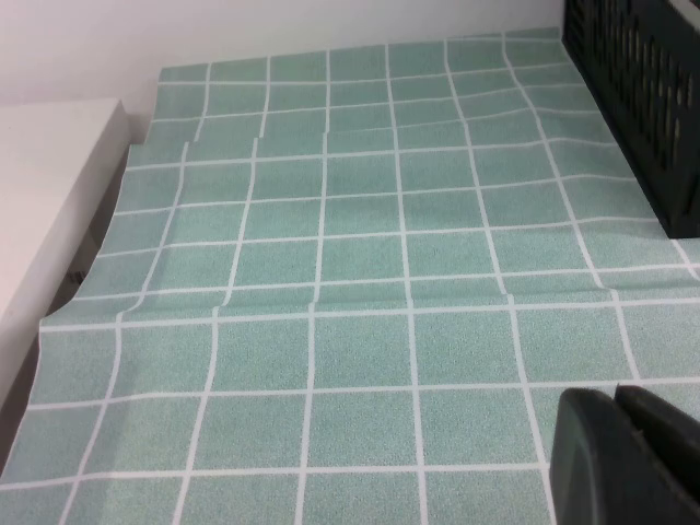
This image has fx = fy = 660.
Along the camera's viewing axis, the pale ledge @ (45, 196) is 19.4 inches out.
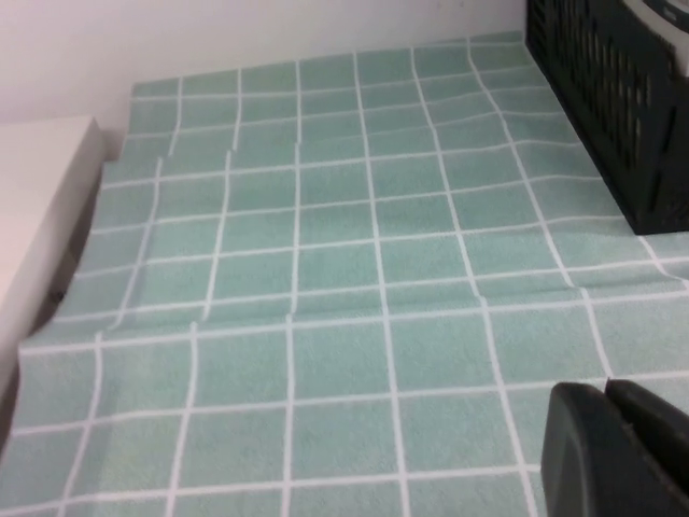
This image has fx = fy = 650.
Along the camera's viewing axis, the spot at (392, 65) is 23.7 inches out.
